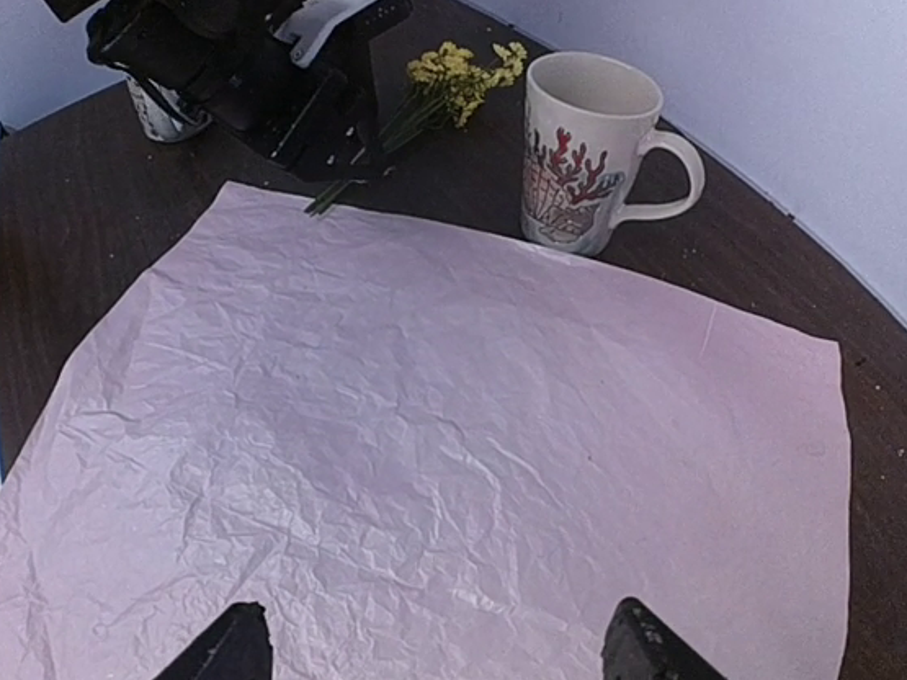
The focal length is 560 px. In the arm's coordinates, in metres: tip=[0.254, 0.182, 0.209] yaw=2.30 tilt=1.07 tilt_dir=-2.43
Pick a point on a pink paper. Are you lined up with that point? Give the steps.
Pink paper: at (419, 437)
Going straight down, the gripper lands at: (423, 676)
Offset right in the image ≈ -0.002 m
Offset up in the image ≈ 0.140 m
Image right, in the arm's axes = (cos(yaw), sin(yaw)) = (cos(2.30), sin(2.30)) = (-0.666, 0.746)
Image up, in the arm's axes = (-sin(yaw), cos(yaw)) = (-0.746, -0.666)
Move = offset right * image right + offset up * image up = -0.002 * (-0.666, 0.746) + 0.140 * (-0.746, -0.666) = (-0.103, -0.095) m
Target = tip + move = (0.254, 0.182) + (-0.103, -0.095) = (0.151, 0.087) m
Length of the move = sqrt((-0.103)^2 + (-0.095)^2) = 0.140 m
Lined up (within 0.02 m)? 0.140 >= 0.02, so no
